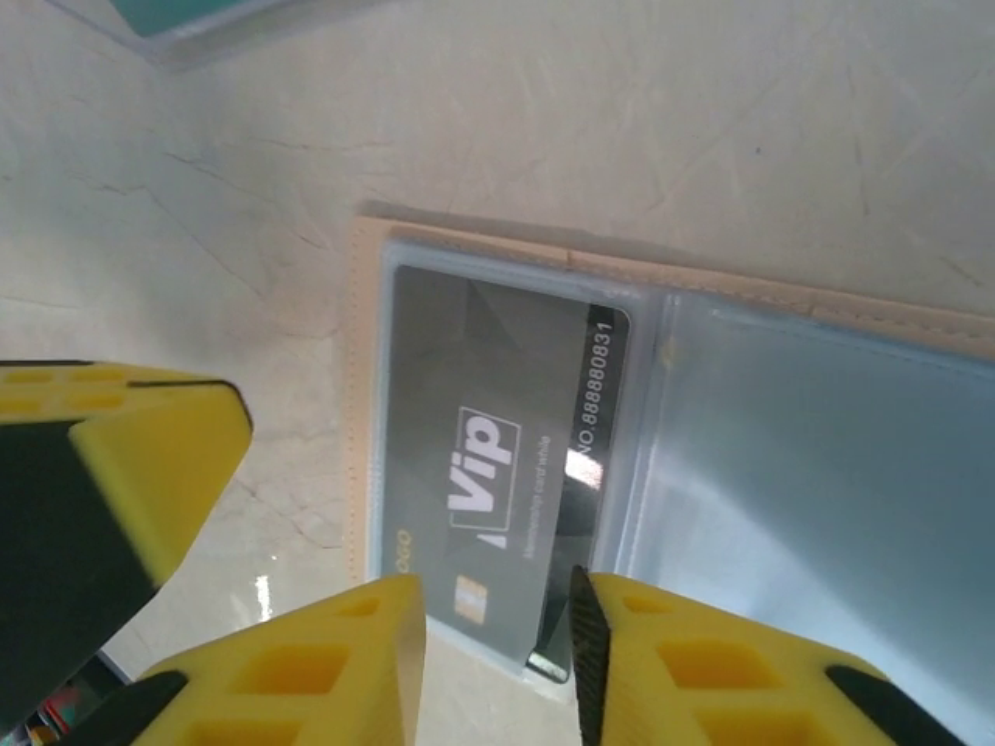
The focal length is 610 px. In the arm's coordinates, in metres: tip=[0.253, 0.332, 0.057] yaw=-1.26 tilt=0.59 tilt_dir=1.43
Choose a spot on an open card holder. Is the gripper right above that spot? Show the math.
Open card holder: at (824, 451)
Spot straight below the gripper: (593, 512)
Offset right in the picture ≈ 0.040 m
Offset up in the picture ≈ 0.020 m
Picture right, in the arm's axes = (cos(yaw), sin(yaw)) = (cos(-1.26), sin(-1.26)) = (0.306, -0.952)
Picture up, in the arm's axes = (-sin(yaw), cos(yaw)) = (0.952, 0.306)
Move = offset right · picture right + offset up · picture up = 0.040 · (0.306, -0.952) + 0.020 · (0.952, 0.306) = (0.031, -0.032) m
Goal = tip + move = (0.253, 0.332) + (0.031, -0.032) = (0.284, 0.300) m
Length of the move = √(0.031² + (-0.032)²) = 0.045 m
Lined up (within 0.02 m)? 0.045 ≥ 0.02, so no
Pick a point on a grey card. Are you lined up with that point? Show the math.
Grey card: at (498, 420)
Spot straight below the gripper: (593, 512)
Offset right in the picture ≈ -0.022 m
Offset up in the picture ≈ 0.017 m
Picture right, in the arm's axes = (cos(yaw), sin(yaw)) = (cos(-1.26), sin(-1.26)) = (0.306, -0.952)
Picture up, in the arm's axes = (-sin(yaw), cos(yaw)) = (0.952, 0.306)
Move = offset right · picture right + offset up · picture up = -0.022 · (0.306, -0.952) + 0.017 · (0.952, 0.306) = (0.009, 0.026) m
Goal = tip + move = (0.253, 0.332) + (0.009, 0.026) = (0.262, 0.358) m
Length of the move = √(0.009² + 0.026²) = 0.028 m
Lined up (within 0.02 m)? 0.028 ≥ 0.02, so no
